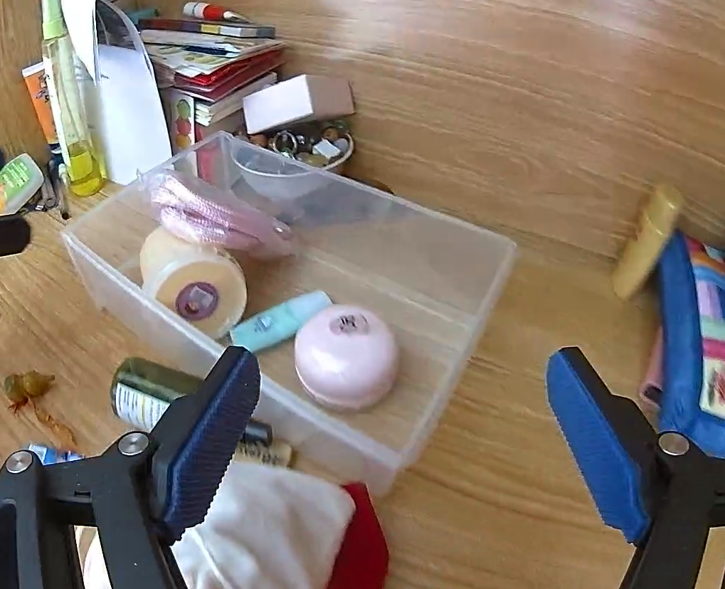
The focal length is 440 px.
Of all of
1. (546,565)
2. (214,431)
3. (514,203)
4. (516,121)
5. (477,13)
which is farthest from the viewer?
(514,203)

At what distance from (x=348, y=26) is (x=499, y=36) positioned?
0.443 feet

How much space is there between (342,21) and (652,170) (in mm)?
301

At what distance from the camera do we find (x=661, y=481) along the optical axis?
6.2 cm

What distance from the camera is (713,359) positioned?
0.21 metres

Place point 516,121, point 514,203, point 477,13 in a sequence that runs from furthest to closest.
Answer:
point 514,203 > point 516,121 > point 477,13

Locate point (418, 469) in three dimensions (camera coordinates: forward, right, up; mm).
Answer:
(238, 30, -102)

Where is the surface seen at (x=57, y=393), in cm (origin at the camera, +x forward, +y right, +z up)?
(24.9, -21.4, -7.6)

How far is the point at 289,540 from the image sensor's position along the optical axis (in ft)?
0.48

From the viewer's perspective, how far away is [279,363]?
0.29 meters

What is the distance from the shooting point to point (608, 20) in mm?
239

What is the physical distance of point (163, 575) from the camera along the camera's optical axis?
1.92 inches

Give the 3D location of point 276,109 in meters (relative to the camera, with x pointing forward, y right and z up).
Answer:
(0.339, -0.074, 0.151)

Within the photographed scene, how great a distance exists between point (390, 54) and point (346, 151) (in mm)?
95

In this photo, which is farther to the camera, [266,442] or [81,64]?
[81,64]

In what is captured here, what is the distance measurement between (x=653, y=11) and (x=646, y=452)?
318 millimetres

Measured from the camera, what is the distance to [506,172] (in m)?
0.36

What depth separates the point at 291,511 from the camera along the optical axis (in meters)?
0.17

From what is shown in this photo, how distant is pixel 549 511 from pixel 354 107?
367 mm

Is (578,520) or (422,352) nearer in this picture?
(578,520)

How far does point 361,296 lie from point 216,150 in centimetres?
17.3

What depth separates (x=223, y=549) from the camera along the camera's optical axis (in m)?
0.13

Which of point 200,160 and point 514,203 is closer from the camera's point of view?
point 200,160
